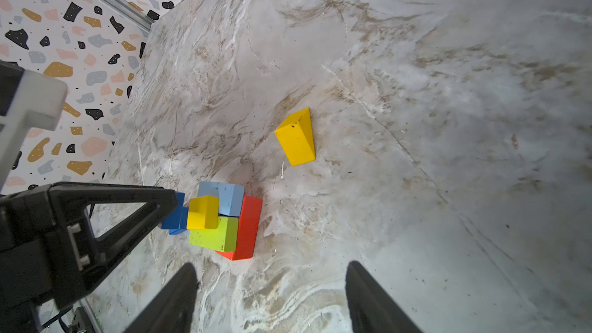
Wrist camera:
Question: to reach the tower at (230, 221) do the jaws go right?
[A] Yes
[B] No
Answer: [B]

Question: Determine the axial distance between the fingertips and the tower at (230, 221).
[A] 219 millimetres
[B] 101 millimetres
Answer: [B]

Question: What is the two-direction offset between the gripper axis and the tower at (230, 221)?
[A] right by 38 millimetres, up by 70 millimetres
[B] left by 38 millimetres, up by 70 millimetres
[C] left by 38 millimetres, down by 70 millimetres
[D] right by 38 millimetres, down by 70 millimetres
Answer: [C]

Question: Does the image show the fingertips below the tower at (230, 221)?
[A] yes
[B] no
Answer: [A]

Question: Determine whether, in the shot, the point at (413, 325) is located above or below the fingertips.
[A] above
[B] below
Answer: [B]

